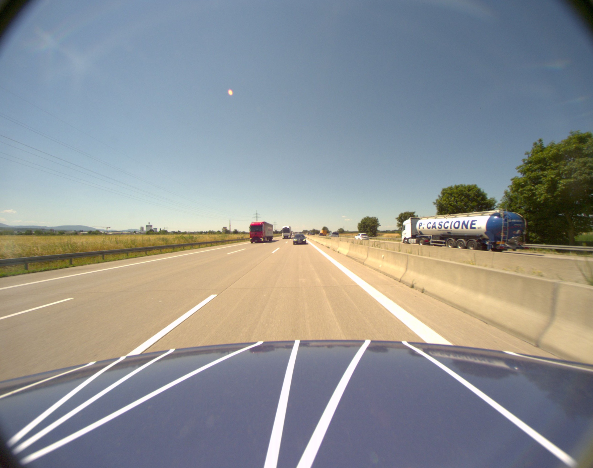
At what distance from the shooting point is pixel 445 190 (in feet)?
113

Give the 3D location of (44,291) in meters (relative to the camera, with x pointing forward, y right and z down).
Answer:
(6.73, -8.18, 1.80)

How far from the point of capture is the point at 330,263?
11.1 m

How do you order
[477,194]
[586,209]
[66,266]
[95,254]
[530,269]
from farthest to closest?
1. [477,194]
2. [586,209]
3. [95,254]
4. [66,266]
5. [530,269]

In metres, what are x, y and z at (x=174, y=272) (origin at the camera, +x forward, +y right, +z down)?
(9.87, -5.84, 1.69)

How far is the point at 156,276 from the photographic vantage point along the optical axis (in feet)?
28.8

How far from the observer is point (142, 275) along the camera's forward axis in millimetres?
9092

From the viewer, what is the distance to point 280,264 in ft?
36.3

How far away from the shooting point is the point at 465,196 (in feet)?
103

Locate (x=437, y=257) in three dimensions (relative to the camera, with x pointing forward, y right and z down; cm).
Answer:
(811, 544, 83)

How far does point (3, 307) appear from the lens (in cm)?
531

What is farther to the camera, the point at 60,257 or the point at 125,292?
the point at 60,257

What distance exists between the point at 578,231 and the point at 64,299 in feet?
122

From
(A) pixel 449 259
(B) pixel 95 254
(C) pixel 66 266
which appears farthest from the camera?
(B) pixel 95 254

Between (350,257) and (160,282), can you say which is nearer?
(160,282)

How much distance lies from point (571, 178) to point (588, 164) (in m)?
1.32

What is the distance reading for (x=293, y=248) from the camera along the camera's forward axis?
22.6 m

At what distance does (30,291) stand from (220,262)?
7.27 metres

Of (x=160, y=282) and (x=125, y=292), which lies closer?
(x=125, y=292)

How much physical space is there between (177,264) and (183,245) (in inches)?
508

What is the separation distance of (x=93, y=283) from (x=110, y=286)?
45.1 inches

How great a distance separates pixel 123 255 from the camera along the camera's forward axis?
1835 cm

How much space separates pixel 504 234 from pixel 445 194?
68.4 feet
